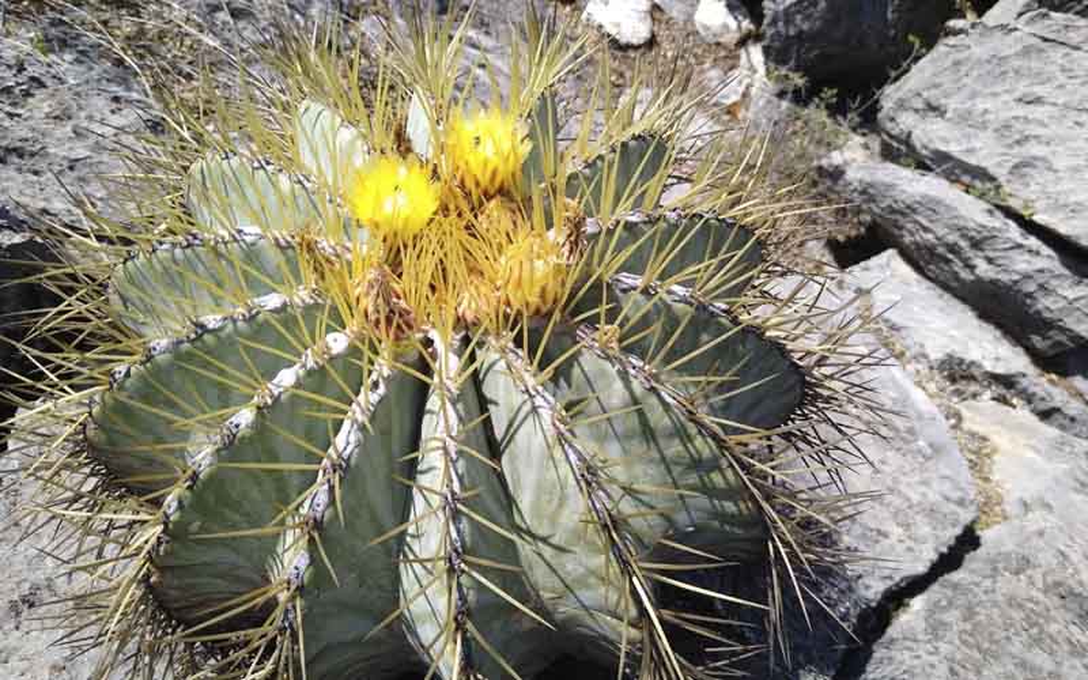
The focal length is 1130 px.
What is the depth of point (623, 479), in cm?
44.4
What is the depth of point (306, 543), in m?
0.414
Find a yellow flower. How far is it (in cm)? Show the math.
Location: (393, 196)
Edges: (348, 191), (437, 203)
Size in pixels = √((437 − 348)² + (203 − 191)²) = 90 px
True size ≈ 3.8 cm
Distance from the camera = focal length × true size ÷ size in pixels = 1130 × 3.8 ÷ 90 = 47.7 cm
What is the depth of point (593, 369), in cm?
44.4
